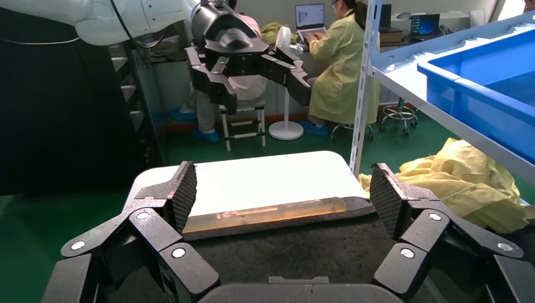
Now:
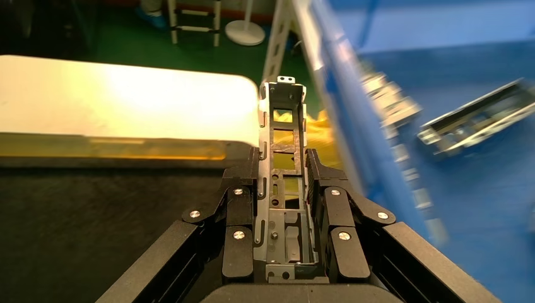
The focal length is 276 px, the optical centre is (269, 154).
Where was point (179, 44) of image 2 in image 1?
[232, 151]
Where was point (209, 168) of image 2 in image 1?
[338, 219]
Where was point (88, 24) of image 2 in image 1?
[162, 149]
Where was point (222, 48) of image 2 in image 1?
[269, 147]
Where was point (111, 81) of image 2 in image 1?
[231, 171]
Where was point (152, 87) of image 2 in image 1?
[263, 170]
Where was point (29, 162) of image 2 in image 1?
[201, 235]
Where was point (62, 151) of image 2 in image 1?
[221, 224]
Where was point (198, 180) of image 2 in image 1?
[334, 230]
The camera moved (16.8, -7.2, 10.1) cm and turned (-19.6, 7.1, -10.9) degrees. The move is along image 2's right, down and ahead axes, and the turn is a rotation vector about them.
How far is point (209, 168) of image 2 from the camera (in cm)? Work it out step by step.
Match in image 1: (338, 219)
Lens distortion: small
Corrected for the turn = (338, 219) rotated by (19.6, -7.1, 10.9) degrees = (297, 132)
Shift in x = 297 - 209 = 88 px
Pixels from centre = 297 - 269 = 28 px
Depth = (focal length * move right - pixels from centre * move ahead) / shift = (276 * 16.8 - 28 * 10.1) / 88 = (4636.8 - 282.8) / 88 = 4354 / 88 = 49.5 cm
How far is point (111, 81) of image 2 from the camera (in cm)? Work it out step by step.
Match in image 1: (231, 171)
Lens distortion: small
Corrected for the turn = (231, 171) rotated by (19.6, -7.1, 10.9) degrees = (199, 62)
Shift in x = 199 - 111 = 88 px
Pixels from centre = 199 - 269 = -70 px
Depth = (focal length * move right - pixels from centre * move ahead) / shift = (276 * 16.8 - (-70) * 10.1) / 88 = (4636.8 - (-707)) / 88 = 5343.8 / 88 = 60.7 cm
